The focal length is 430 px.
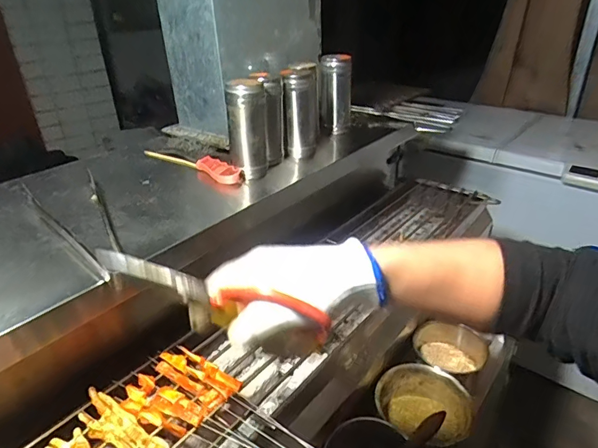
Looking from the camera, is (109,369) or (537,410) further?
(537,410)

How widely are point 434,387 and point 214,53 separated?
2.333 feet

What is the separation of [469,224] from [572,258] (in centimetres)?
80.0

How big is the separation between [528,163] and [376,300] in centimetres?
136.0

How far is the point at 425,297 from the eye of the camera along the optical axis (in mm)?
381

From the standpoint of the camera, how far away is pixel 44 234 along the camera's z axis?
0.581m

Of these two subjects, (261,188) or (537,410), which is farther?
(537,410)

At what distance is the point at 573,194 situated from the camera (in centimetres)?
144.6

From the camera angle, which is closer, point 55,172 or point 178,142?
point 55,172

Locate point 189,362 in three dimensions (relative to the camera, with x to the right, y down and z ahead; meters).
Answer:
(-0.154, 0.195, 0.604)

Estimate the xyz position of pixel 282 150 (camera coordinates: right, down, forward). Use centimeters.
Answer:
(-3.1, -13.5, 78.5)

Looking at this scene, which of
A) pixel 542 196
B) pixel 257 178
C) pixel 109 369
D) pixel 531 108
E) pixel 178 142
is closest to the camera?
pixel 109 369

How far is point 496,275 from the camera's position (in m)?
0.377

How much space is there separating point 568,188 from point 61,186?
1484 millimetres

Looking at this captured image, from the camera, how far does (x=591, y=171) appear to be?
1.410m

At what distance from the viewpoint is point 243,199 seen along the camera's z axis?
0.739m

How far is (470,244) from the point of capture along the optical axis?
40.4cm

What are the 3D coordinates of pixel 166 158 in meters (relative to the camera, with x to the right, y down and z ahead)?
(-0.248, -0.122, 0.807)

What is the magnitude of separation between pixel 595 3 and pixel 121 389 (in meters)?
2.576

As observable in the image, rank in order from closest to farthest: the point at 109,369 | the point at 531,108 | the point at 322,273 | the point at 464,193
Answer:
the point at 322,273 < the point at 109,369 < the point at 464,193 < the point at 531,108

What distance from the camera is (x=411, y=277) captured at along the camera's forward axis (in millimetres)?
368

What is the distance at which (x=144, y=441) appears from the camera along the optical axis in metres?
0.496

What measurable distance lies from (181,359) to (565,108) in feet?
7.219
